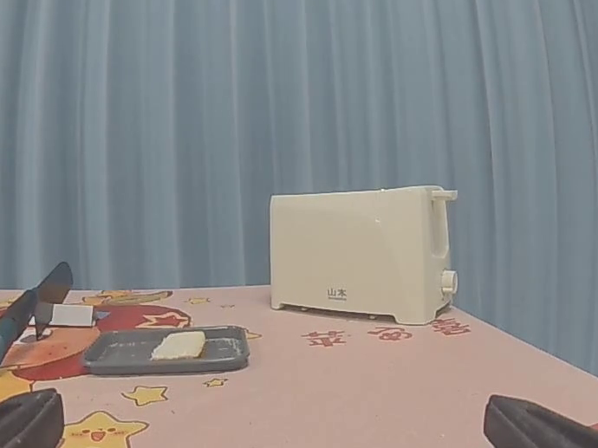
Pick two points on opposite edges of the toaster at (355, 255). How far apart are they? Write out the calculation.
True size ≈ 23.2 cm
Opposite edges: (270, 255), (448, 255)
Size in the image = 448 - 270 = 178 px
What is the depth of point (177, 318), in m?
0.576
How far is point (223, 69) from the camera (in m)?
1.298
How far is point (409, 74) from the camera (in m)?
1.342
